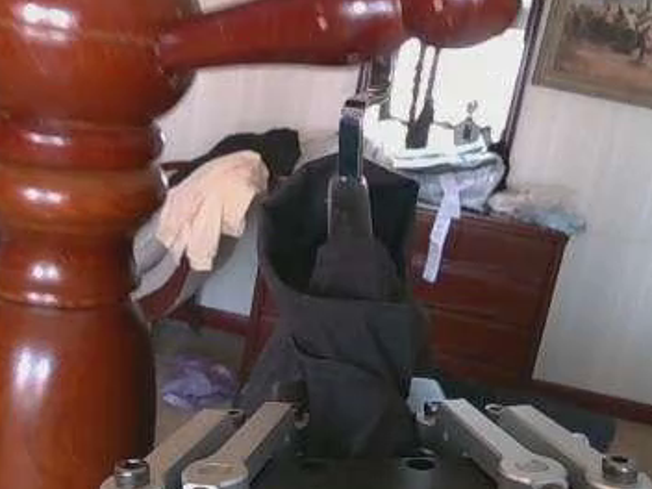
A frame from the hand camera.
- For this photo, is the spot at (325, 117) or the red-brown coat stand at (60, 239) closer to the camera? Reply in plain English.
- In the depth comparison of the spot at (325, 117) and the red-brown coat stand at (60, 239), the closer one is the red-brown coat stand at (60, 239).
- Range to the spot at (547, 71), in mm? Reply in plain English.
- From the viewpoint of this photo, the spot at (547, 71) is 3134 mm away.
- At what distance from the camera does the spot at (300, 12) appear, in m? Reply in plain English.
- The z-distance from the camera to the spot at (300, 12) is 0.211 m.
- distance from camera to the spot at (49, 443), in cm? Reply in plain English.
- The range from the camera to the spot at (49, 443) is 27.0 cm.
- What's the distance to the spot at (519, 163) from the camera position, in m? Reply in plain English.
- The spot at (519, 163) lies at roughly 3.251 m from the camera.
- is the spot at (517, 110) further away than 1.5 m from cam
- yes
